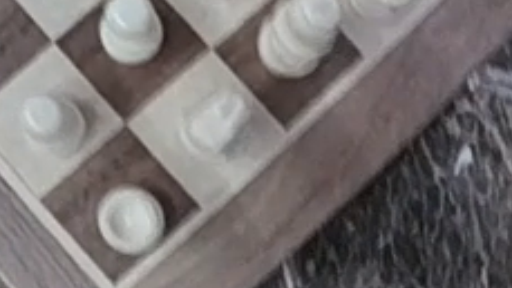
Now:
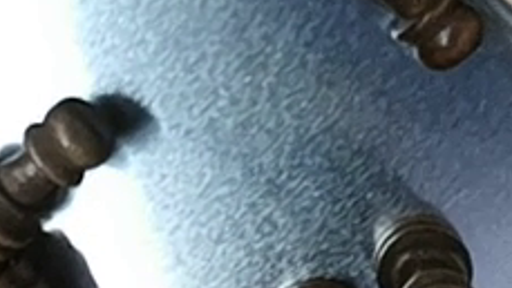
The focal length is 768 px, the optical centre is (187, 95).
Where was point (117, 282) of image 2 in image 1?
out of view
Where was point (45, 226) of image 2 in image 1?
out of view
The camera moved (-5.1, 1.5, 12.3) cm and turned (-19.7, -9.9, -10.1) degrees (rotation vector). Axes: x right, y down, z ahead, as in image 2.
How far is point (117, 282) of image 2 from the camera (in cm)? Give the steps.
In image 1: out of view, so can't triangulate
Depth by eye ≈ 12.5 cm
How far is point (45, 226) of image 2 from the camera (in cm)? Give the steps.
In image 1: out of view, so can't triangulate
Depth by eye ≈ 12.3 cm
